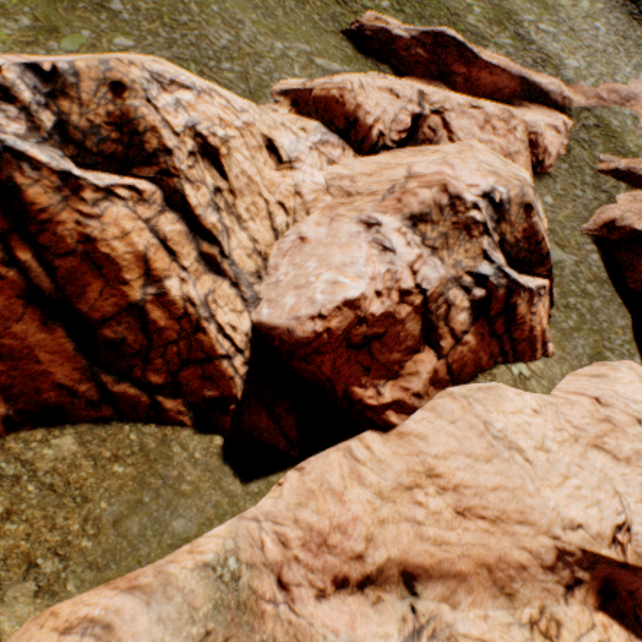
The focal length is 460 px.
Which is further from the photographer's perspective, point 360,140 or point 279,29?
point 279,29

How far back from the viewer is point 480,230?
18.7 m

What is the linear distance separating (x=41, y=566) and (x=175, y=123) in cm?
1434

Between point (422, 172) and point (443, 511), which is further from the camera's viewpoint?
point (422, 172)

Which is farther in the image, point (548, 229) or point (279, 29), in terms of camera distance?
point (279, 29)

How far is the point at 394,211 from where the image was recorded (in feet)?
63.4

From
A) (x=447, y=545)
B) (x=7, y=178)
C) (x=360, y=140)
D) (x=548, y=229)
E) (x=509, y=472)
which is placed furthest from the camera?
(x=548, y=229)

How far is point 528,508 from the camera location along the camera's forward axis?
15.8m

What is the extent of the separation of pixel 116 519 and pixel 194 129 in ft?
43.7

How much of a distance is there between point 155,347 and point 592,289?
2392 cm

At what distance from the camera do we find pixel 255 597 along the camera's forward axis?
46.1 ft

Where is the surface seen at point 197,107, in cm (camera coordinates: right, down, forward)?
(-456, -797, 1744)

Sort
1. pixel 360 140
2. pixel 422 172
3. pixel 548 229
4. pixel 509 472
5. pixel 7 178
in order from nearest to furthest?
pixel 7 178 < pixel 509 472 < pixel 422 172 < pixel 360 140 < pixel 548 229

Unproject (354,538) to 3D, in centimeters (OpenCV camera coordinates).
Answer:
(113, 698, 1491)

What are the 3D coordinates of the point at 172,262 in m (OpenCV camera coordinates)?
(-4.90, -1.97, 15.74)

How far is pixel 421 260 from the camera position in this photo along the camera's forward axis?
18.0 metres

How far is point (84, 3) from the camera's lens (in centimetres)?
2582

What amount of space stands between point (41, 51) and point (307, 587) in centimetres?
2694

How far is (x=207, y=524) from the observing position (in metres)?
15.0

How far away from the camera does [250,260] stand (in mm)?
18300

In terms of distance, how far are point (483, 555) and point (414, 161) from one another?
17445 millimetres

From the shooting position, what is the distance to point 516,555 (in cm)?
1504

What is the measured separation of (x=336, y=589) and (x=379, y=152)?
20854 millimetres
